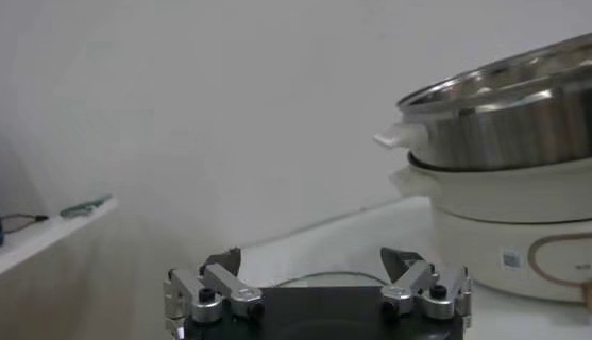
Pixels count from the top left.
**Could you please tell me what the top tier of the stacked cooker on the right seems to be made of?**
It seems to be made mostly of shiny metal, such as stainless steel.

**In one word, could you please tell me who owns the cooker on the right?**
Unknown.

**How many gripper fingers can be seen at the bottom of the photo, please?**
Two gripper fingers.

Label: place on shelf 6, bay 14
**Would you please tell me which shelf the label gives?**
The label gives shelf 6.

**Depth of the point at (105, 316) minus depth of the point at (368, 94)?**
Around 12.4 cm, I think.

